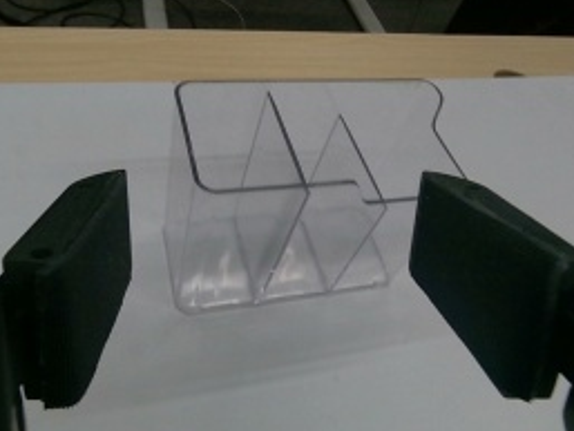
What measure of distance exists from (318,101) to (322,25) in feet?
4.764

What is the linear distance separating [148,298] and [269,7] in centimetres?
150.1

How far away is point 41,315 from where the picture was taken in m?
0.069

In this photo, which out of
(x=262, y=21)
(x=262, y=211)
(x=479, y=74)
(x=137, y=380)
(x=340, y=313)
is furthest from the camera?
(x=262, y=21)

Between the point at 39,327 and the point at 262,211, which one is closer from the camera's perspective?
the point at 39,327

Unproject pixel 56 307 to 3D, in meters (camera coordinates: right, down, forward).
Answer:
(-0.034, 0.014, 0.069)

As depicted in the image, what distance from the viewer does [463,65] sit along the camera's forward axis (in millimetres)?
495

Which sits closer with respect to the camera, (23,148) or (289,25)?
(23,148)

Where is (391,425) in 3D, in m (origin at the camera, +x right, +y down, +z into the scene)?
(0.050, 0.101, 0.241)

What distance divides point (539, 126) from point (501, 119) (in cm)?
3.5

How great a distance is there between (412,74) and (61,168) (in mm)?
328

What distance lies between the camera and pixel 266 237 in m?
0.204

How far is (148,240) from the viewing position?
0.875 feet

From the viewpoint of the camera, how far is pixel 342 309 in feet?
0.892

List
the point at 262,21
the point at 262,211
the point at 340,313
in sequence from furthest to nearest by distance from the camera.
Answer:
1. the point at 262,21
2. the point at 340,313
3. the point at 262,211

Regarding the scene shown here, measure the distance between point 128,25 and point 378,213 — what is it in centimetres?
134.0

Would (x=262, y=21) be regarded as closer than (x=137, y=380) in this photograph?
No

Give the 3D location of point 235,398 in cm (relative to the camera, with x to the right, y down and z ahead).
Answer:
(-2.5, 8.6, 22.8)

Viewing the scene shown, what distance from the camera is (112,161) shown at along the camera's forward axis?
0.959 feet

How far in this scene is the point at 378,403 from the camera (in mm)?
245

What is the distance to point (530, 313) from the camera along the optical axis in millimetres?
80

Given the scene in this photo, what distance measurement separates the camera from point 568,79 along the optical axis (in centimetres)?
48.4

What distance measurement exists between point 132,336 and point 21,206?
100 millimetres
